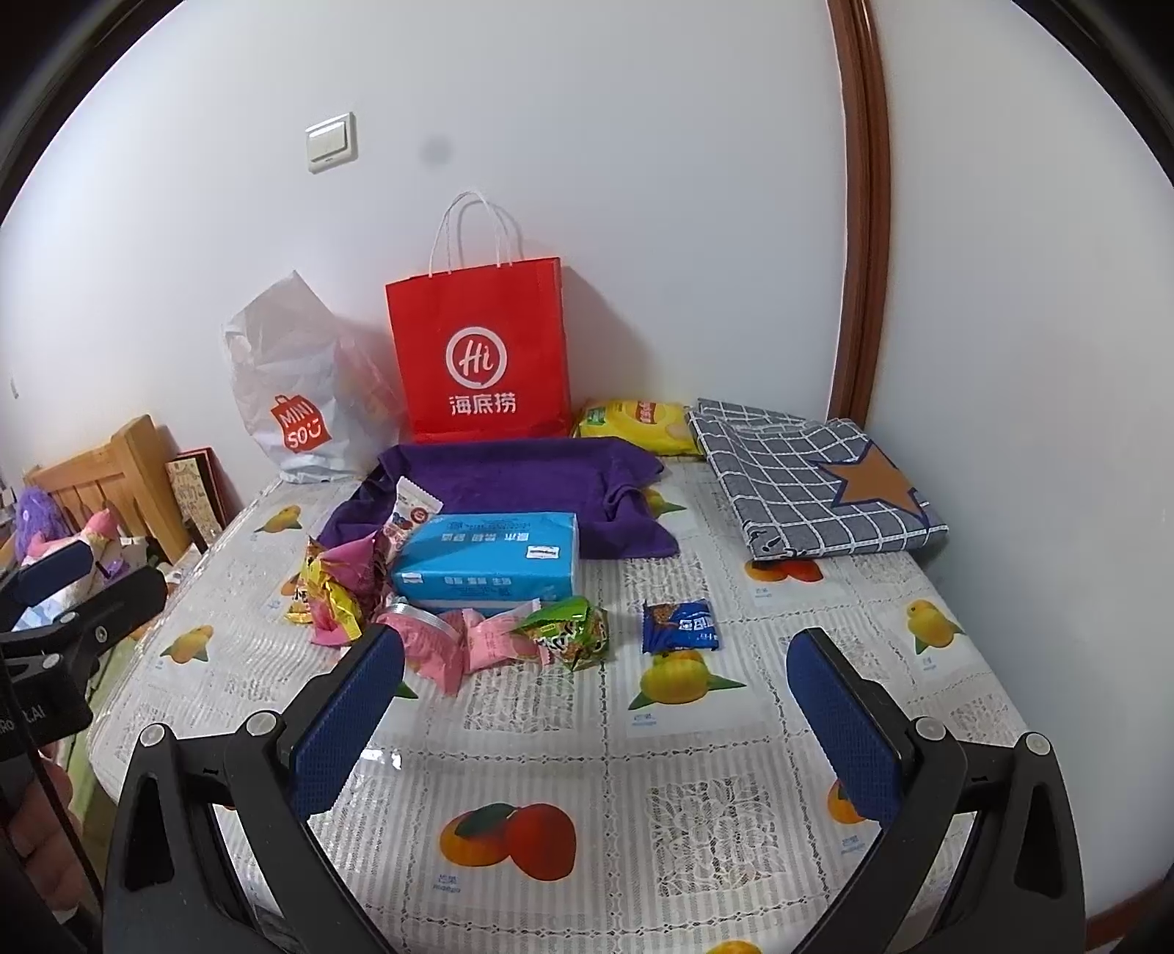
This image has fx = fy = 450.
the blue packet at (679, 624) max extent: 6.1 cm
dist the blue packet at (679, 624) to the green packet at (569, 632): 9.4 cm
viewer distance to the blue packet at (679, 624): 35.0 cm
